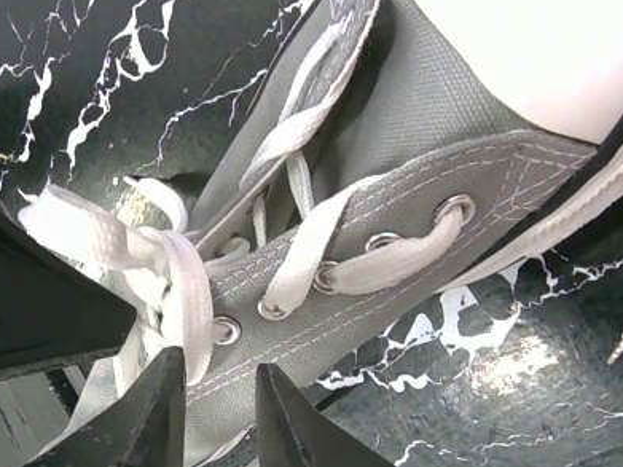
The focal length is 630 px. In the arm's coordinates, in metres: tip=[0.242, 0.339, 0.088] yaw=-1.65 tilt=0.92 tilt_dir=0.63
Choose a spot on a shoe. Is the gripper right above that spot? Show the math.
Shoe: pixel (493, 64)
Where the gripper would land: (260, 355)
Error right in the image ≈ 0.051 m
Error up in the image ≈ 0.069 m
Image right, in the arm's axes = (cos(yaw), sin(yaw)) = (cos(-1.65), sin(-1.65)) = (-0.079, -0.997)
Image up, in the arm's axes = (-sin(yaw), cos(yaw)) = (0.997, -0.079)
Move = error right × image right + error up × image up = 0.051 × (-0.079, -0.997) + 0.069 × (0.997, -0.079) = (0.065, -0.056) m
New position = tip + move = (0.242, 0.339) + (0.065, -0.056) = (0.307, 0.283) m
Length of the move = √(0.065² + (-0.056)²) = 0.086 m
Lined up (within 0.02 m)? 0.086 ≥ 0.02, so no
